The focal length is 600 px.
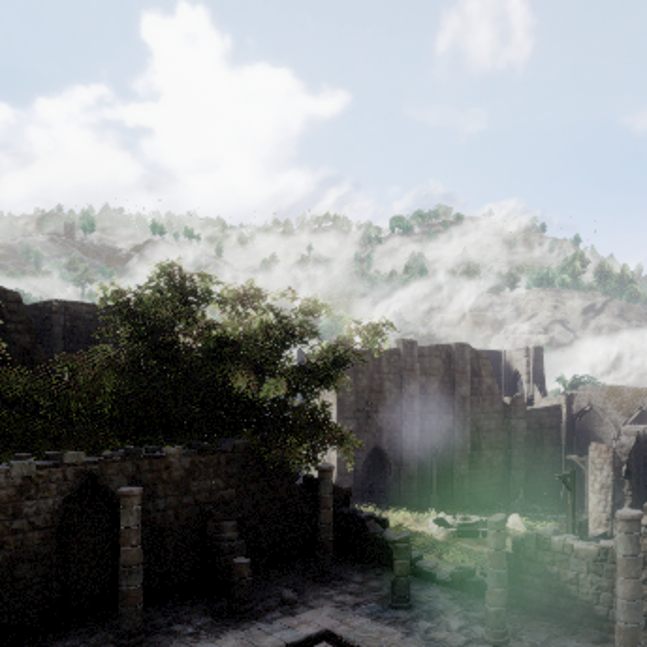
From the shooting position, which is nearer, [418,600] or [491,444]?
[418,600]

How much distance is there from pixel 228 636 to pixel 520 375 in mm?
45627

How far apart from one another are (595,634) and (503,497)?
3142 centimetres

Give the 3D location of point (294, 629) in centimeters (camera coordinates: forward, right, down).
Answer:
(1571, -72, 823)

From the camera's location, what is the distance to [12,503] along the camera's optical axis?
16509 millimetres

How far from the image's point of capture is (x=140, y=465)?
747 inches

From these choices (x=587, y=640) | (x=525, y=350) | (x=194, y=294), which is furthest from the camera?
(x=525, y=350)

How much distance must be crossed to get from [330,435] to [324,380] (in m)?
2.98

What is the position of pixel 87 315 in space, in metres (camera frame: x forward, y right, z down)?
(39.83, -14.71, -0.28)

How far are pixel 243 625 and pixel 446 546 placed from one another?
1750 cm

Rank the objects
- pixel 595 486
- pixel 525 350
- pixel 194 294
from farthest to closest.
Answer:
pixel 525 350, pixel 595 486, pixel 194 294

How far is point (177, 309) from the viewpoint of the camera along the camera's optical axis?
76.4 feet

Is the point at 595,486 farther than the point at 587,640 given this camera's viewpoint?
Yes

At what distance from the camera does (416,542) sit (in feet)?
106

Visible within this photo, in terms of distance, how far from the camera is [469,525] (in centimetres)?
3427

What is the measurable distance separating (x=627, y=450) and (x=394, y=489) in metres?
16.7

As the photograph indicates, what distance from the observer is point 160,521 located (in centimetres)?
1921

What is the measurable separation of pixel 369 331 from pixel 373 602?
9860mm

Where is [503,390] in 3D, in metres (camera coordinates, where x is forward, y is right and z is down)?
(56.53, 17.57, 6.73)

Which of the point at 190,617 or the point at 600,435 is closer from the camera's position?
the point at 190,617

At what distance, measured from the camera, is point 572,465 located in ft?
154

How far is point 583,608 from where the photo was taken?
16034mm

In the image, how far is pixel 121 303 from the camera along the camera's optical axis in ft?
74.8
